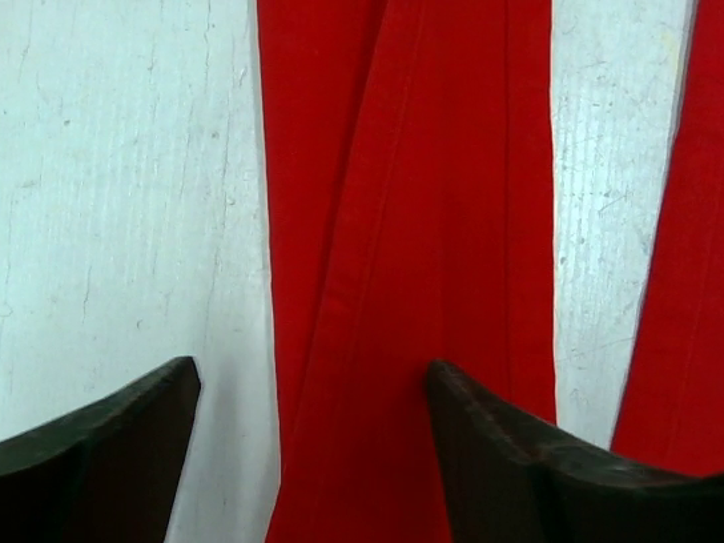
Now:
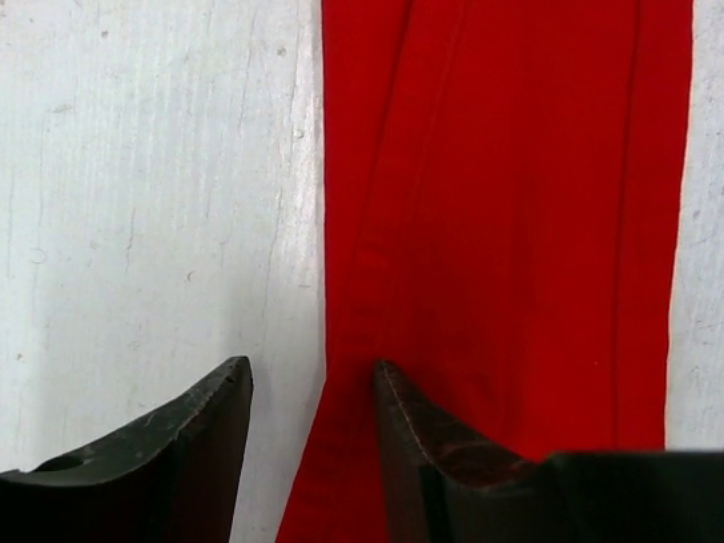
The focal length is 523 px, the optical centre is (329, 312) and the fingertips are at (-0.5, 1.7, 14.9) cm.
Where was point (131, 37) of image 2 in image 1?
[89, 125]
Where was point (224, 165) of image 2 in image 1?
[168, 229]
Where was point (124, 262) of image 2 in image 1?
[81, 314]
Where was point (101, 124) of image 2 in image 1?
[63, 196]
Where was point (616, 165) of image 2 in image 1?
[497, 222]
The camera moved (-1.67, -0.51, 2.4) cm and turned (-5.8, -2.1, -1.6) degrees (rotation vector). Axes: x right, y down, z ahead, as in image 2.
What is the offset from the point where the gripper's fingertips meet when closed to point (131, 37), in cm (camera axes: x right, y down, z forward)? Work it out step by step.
Same point in image 1: (89, 125)
Lens distortion: small
Corrected for the turn = (89, 125) rotated by (5.8, 2.1, 1.6) degrees = (108, 60)
Disparity in x = 108 - 131 = -23 px
Pixels from centre = 108 - 329 = -221 px
Depth = (focal length · move right - pixels from centre · move ahead) / disparity = (523 · (-1.67) - (-221) · 2.4) / (-23) = (-873.41 - (-530.4)) / (-23) = -343.01 / (-23) = 14.9 cm
Right of the camera = (x - centre x) · depth / focal length = (131 - 329) · 14.9 / 523 = -5.6 cm
Down from the camera = (y - centre y) · depth / focal length = (37 - 312) · 14.9 / 523 = -7.8 cm
From the fingertips = (right, down, depth) - fingertips = (-5.6, -7.8, 14.9) - (-0.5, 1.7, 14.9) = (-5.1, -9.5, 0.0) cm
If I closed now, would that point be between the fingertips? no
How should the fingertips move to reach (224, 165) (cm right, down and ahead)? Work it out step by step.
Same point in image 1: (168, 229)
Lens distortion: small
Corrected for the turn = (168, 229) rotated by (5.8, 2.1, 1.6) degrees = (189, 171)
Disparity in x = 189 - 224 = -35 px
Pixels from centre = 189 - 329 = -140 px
Depth = (focal length · move right - pixels from centre · move ahead) / disparity = (523 · (-1.67) - (-140) · 2.4) / (-35) = (-873.41 - (-336)) / (-35) = -537.41 / (-35) = 15.4 cm
Right of the camera = (x - centre x) · depth / focal length = (224 - 329) · 15.4 / 523 = -3.1 cm
Down from the camera = (y - centre y) · depth / focal length = (165 - 312) · 15.4 / 523 = -4.3 cm
From the fingertips = (right, down, depth) - fingertips = (-3.1, -4.3, 15.4) - (-0.5, 1.7, 14.9) = (-2.6, -6.0, 0.5) cm
If I closed now, would that point be between the fingertips? no
